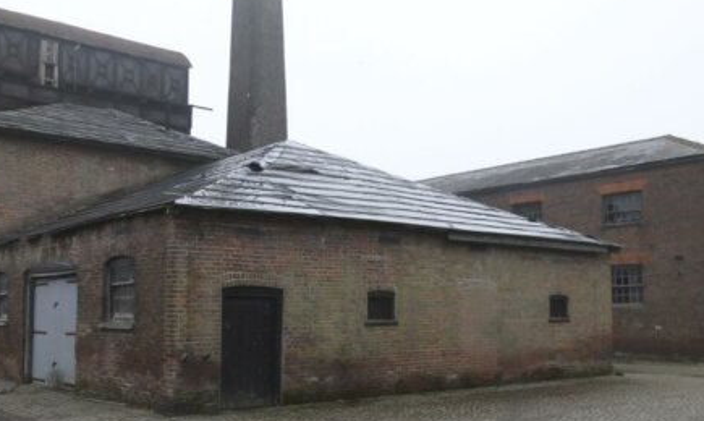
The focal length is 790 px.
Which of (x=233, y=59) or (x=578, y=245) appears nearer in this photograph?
(x=578, y=245)

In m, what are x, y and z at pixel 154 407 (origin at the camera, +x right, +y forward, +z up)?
(-3.16, 12.83, -3.15)

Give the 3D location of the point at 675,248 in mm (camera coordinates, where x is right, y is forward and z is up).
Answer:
(10427, 25349, -1219)

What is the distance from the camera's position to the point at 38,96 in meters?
26.5

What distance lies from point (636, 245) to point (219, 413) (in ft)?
59.3

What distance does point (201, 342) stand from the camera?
12882 mm

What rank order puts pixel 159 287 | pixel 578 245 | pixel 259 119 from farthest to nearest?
pixel 259 119 → pixel 578 245 → pixel 159 287

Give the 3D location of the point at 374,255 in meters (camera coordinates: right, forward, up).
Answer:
(0.44, 15.29, -0.85)

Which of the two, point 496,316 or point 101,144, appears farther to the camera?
point 101,144

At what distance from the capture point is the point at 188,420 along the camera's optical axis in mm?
12072

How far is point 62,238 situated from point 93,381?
315cm

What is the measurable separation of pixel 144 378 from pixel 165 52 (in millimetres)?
20199

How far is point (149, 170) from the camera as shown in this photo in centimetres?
2269

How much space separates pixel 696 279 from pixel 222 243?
1727 cm

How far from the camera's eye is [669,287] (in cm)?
2544

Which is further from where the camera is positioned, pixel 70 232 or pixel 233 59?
pixel 233 59

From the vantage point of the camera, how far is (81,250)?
51.0ft

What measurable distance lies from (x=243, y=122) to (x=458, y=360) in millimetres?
11239

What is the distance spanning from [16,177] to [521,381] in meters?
13.4

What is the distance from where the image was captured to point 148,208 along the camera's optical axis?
13.2 m

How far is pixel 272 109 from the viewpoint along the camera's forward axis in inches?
970

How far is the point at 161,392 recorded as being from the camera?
12658 mm

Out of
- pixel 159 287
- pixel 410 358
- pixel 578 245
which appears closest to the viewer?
pixel 159 287
